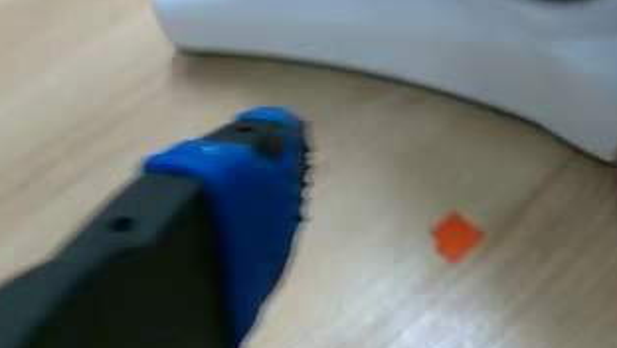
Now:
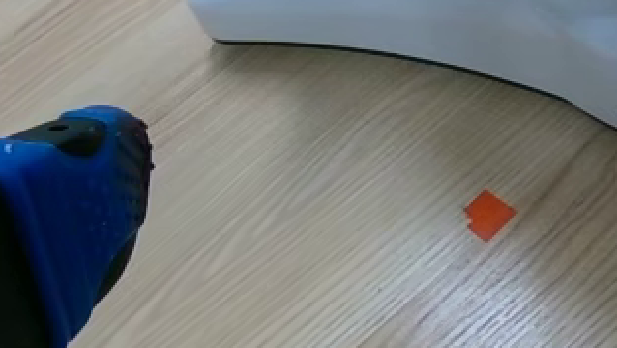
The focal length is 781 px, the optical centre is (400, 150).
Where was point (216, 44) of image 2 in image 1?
[178, 54]
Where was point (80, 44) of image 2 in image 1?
[32, 47]
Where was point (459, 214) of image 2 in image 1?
[427, 235]
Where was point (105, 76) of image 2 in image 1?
[58, 80]
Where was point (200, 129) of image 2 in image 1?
[157, 139]
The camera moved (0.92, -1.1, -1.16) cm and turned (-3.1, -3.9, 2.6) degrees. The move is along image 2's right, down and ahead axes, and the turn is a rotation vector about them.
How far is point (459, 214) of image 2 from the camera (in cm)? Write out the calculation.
Same point in image 1: (427, 235)
Lens distortion: small
With the camera's turn undone = (427, 235) rotated by (3.1, 3.9, -2.6) degrees = (483, 190)
Disparity in x = 483 - 459 = 24 px
Pixels from centre = 483 - 400 = 83 px
Depth = (focal length * move right - pixels from centre * move ahead) / disparity = (781 * 0.92 - 83 * (-1.16)) / 24 = (718.52 - (-96.28)) / 24 = 814.8 / 24 = 33.9 cm
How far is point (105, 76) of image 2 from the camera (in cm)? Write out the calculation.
Same point in image 1: (58, 80)
Lens distortion: small
With the camera's turn undone = (58, 80) rotated by (3.1, 3.9, -2.6) degrees = (114, 54)
Disparity in y = 54 - 76 = -22 px
Pixels from centre = 54 - 150 = -96 px
Depth = (focal length * move down - pixels from centre * move ahead) / disparity = (781 * (-1.1) - (-96) * (-1.16)) / (-22) = (-859.1 - 111.36) / (-22) = -970.46 / (-22) = 44.1 cm
